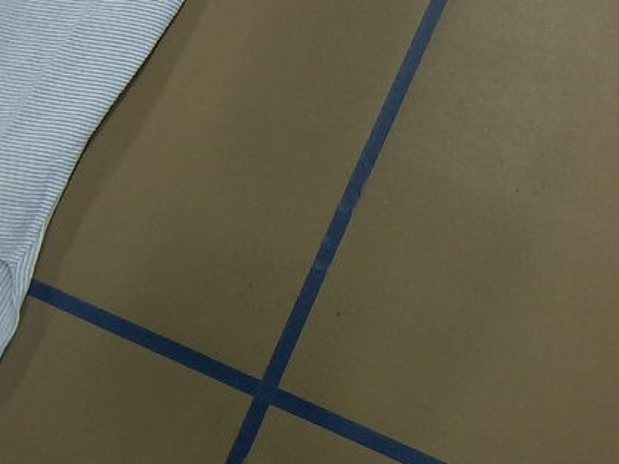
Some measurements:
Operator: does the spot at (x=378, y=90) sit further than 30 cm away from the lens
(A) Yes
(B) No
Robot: A
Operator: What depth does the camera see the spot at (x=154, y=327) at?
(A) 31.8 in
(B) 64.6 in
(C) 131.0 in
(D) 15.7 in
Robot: D
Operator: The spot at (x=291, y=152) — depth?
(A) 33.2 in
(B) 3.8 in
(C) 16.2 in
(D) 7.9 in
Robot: C
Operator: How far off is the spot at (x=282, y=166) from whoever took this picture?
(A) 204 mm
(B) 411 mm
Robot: B
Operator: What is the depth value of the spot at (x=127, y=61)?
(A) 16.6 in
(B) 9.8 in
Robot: A
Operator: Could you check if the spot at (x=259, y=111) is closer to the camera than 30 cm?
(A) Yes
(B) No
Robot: B
